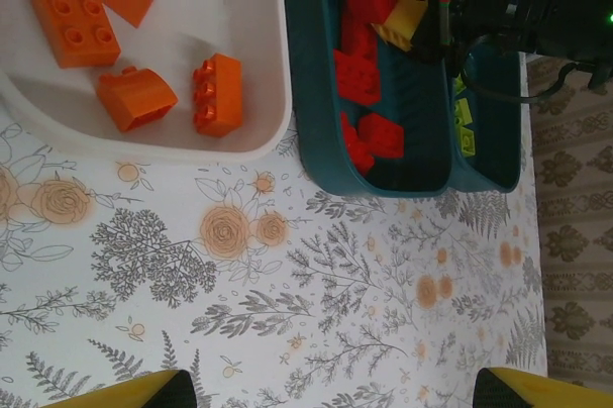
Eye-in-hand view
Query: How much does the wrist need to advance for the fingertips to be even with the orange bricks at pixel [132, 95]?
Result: 17.8 centimetres
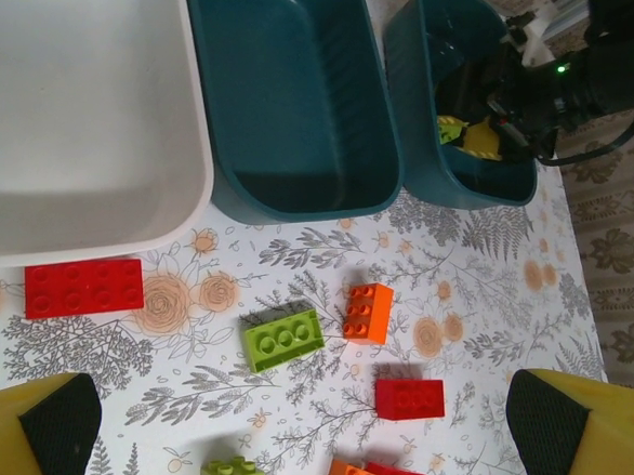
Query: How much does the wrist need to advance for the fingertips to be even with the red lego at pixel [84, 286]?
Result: 13.9 centimetres
